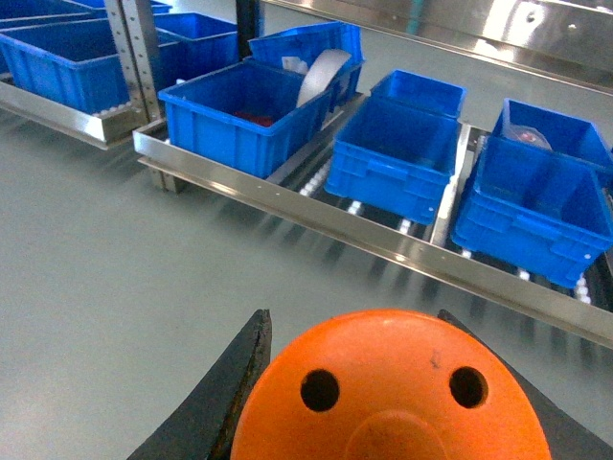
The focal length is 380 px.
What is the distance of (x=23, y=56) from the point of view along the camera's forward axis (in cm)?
122.0

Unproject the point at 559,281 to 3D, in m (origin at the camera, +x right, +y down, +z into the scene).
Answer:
(0.607, 0.103, 0.928)

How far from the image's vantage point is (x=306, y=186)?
3.648 ft

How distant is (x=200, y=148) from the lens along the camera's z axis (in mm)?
1095

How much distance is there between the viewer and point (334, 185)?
1.077 metres

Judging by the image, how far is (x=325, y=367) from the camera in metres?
0.065

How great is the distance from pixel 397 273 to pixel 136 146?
0.951 m

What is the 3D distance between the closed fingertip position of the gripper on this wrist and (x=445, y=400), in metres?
0.035

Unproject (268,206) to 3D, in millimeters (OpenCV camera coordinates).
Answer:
(-124, -93, 1094)

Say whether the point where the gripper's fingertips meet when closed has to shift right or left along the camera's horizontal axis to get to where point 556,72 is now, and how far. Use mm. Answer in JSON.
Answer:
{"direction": "right", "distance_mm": 400}

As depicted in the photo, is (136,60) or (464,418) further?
(136,60)

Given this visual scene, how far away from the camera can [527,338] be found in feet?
4.018

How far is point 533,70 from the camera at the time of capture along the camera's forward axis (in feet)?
2.110

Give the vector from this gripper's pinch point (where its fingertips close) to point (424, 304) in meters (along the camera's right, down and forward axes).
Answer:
(0.369, 0.196, 1.177)

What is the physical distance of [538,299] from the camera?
0.917 metres

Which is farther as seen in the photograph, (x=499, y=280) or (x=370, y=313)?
(x=499, y=280)

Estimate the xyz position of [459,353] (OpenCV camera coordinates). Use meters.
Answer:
(0.028, 0.021, 0.072)

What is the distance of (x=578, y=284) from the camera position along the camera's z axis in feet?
3.150

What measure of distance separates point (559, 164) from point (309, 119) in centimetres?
77.4

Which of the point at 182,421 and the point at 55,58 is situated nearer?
the point at 182,421

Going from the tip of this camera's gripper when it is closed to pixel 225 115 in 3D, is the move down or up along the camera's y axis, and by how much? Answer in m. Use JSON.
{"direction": "up", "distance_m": 0.339}

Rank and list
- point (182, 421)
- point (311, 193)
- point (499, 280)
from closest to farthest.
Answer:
point (182, 421), point (499, 280), point (311, 193)

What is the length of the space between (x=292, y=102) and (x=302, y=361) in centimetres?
145.7

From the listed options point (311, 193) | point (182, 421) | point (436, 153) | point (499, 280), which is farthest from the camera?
point (436, 153)

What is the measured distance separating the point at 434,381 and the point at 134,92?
1396 millimetres

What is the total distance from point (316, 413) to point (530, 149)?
4.294 ft

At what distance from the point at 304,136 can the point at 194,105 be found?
37.5 cm
